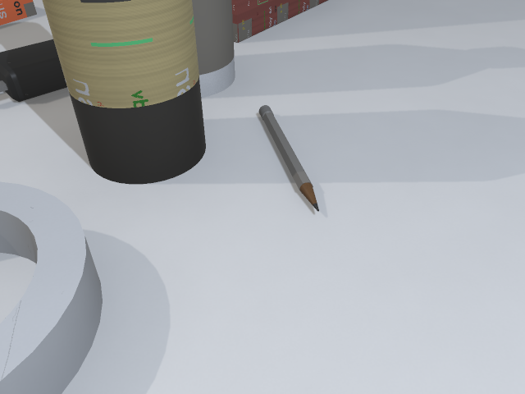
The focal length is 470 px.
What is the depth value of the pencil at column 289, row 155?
Somewhere near 22.7 centimetres.
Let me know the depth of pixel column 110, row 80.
That's 18.7 centimetres.
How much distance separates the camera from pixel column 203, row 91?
Maybe 28.8 centimetres.
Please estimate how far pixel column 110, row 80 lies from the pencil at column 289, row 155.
The distance is about 8.8 centimetres.
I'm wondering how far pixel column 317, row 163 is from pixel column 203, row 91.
Straight line: 9.8 centimetres.
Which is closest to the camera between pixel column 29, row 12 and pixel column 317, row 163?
Pixel column 317, row 163 is closer.
